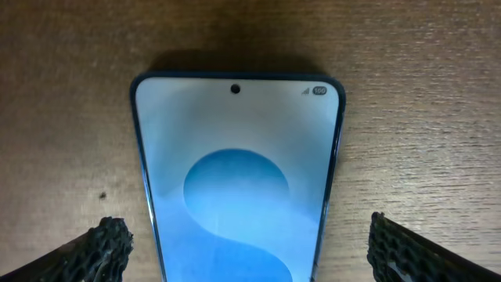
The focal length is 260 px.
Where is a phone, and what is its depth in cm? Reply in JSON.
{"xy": [239, 131], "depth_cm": 9.2}
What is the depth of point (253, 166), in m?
0.097
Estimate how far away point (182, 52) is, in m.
0.092
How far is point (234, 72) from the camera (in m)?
0.088
